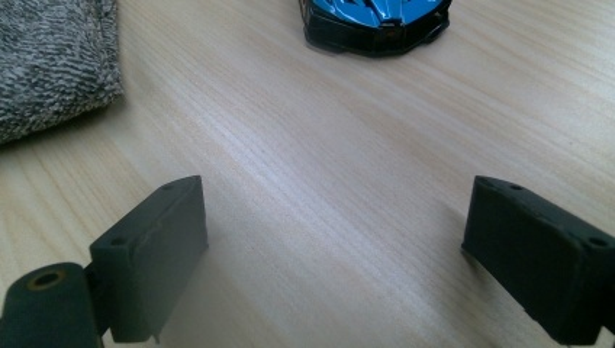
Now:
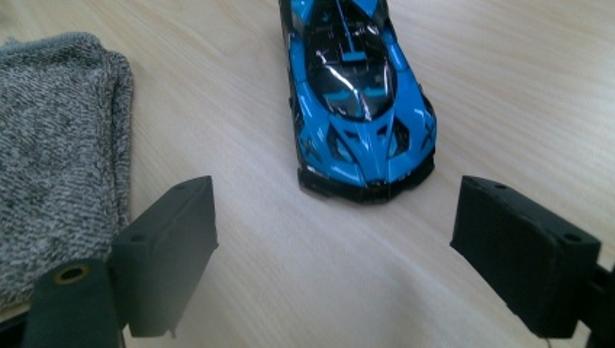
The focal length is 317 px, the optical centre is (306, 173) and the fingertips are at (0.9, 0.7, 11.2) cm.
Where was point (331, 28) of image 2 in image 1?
out of view
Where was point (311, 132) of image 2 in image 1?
out of view
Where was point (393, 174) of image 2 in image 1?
[409, 16]
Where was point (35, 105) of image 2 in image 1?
out of view
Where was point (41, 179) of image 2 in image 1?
[14, 23]
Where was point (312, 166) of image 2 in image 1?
[322, 7]
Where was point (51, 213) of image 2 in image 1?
[28, 49]
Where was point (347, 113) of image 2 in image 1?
out of view
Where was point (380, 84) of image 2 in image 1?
out of view
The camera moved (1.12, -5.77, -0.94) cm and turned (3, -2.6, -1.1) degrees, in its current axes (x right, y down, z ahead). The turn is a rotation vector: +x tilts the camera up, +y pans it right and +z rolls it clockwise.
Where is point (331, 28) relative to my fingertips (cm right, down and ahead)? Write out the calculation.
Match in image 1: out of view, so can't triangulate
Estimated depth: about 17.5 cm
Right of the camera = (x - centre x) * depth / focal length = (331 - 306) * 17.5 / 317 = 1.4 cm
Down from the camera = (y - centre y) * depth / focal length = (28 - 173) * 17.5 / 317 = -8.0 cm
From the fingertips = (right, down, depth) - fingertips = (1.4, -8.0, 17.5) - (0.9, 0.7, 11.2) = (0.5, -8.7, 6.3) cm
If I closed now, would that point be between the fingertips? no
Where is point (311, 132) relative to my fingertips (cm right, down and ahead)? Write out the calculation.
Match in image 1: out of view, so can't triangulate
Estimated depth: about 15.0 cm
Right of the camera = (x - centre x) * depth / focal length = (311 - 306) * 15.0 / 317 = 0.2 cm
Down from the camera = (y - centre y) * depth / focal length = (132 - 173) * 15.0 / 317 = -1.9 cm
From the fingertips = (right, down, depth) - fingertips = (0.2, -1.9, 15.0) - (0.9, 0.7, 11.2) = (-0.7, -2.6, 3.8) cm
If I closed now, would that point be between the fingertips? no
